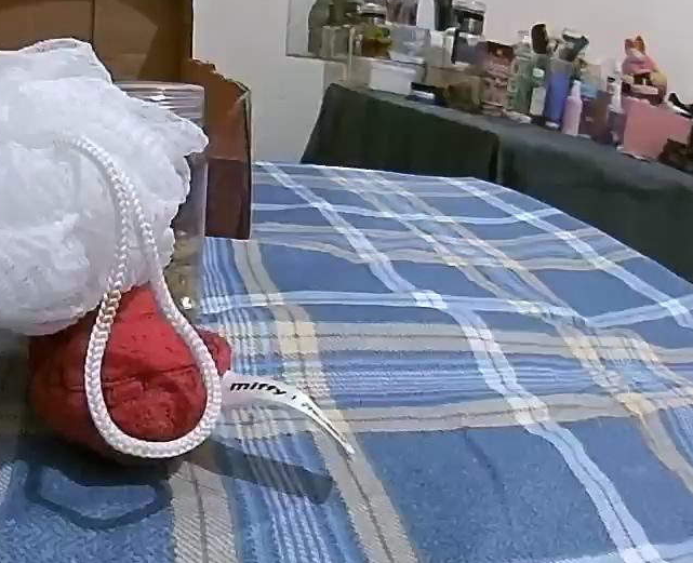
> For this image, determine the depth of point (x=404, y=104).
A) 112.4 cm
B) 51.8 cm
A)
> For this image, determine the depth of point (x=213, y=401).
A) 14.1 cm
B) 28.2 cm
A)
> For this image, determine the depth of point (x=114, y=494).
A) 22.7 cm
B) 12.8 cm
B)
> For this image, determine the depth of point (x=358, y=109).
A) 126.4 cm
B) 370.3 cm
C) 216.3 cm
A)
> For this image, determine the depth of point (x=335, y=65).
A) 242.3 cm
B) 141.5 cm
B)
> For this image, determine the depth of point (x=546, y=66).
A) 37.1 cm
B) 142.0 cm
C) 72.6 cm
B)
